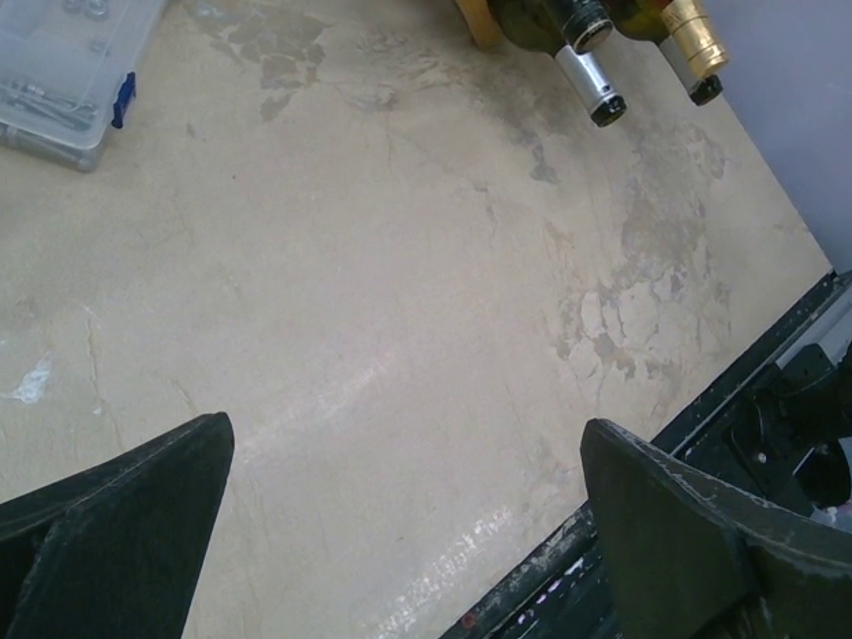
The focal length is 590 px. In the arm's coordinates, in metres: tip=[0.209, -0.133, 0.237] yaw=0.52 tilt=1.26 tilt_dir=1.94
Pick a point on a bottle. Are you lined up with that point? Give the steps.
Bottle: at (602, 105)
Spot straight below the gripper: (252, 509)
Gap right in the image ≈ 0.220 m
Gap up in the image ≈ 0.311 m
Image right, in the arm's axes = (cos(yaw), sin(yaw)) = (cos(0.52), sin(0.52)) = (0.868, 0.497)
Image up, in the arm's axes = (-sin(yaw), cos(yaw)) = (-0.497, 0.868)
Move = gap right × image right + gap up × image up = 0.220 × (0.868, 0.497) + 0.311 × (-0.497, 0.868) = (0.036, 0.379) m
Target = tip + move = (0.209, -0.133) + (0.036, 0.379) = (0.245, 0.246) m
Distance to move = √(0.036² + 0.379²) = 0.381 m
Lined up (within 0.02 m)? 0.381 ≥ 0.02, so no
